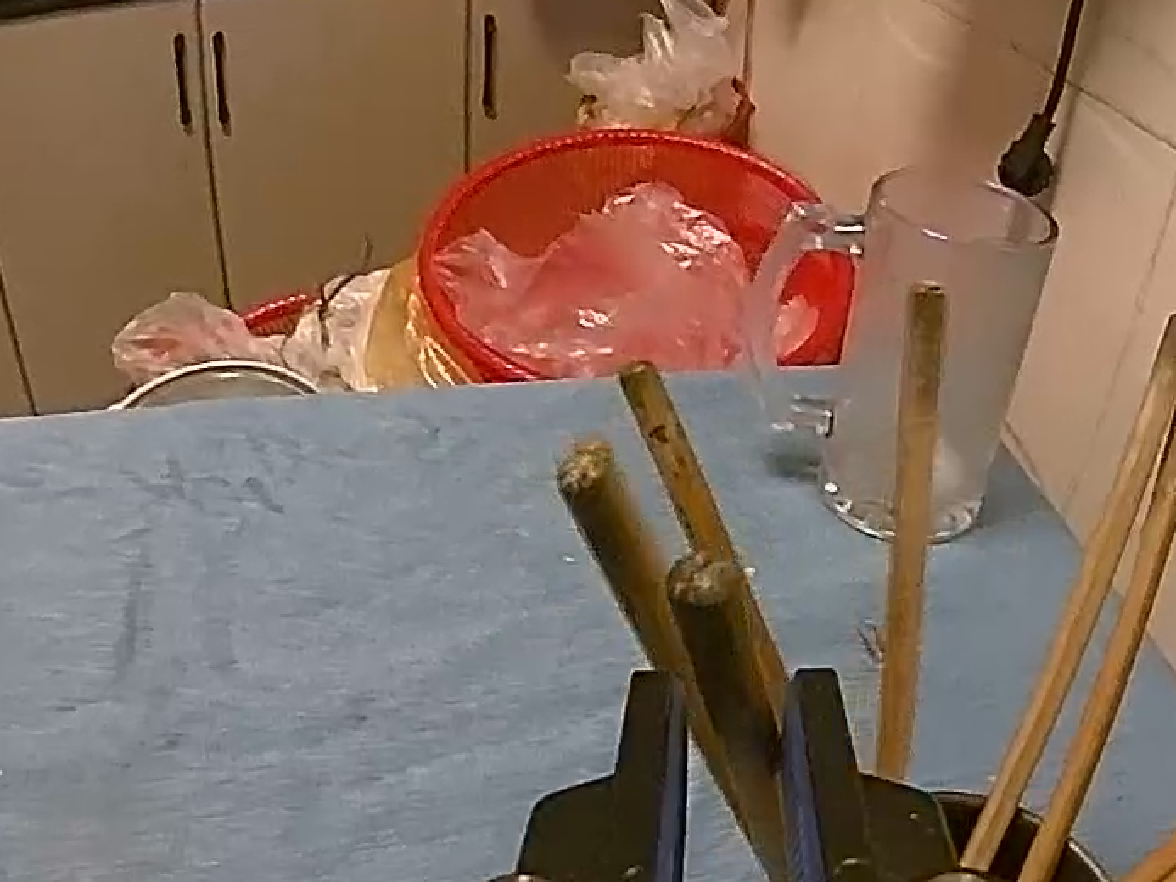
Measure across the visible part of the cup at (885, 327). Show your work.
Actual size ≈ 15.9 cm
Opposite edges: (834, 510), (931, 170)
Size in pixels = √((931 - 834)² + (510 - 170)²) = 354 px
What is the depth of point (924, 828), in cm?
9.1
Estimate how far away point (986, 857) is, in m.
0.224
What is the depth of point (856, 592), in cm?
43.5
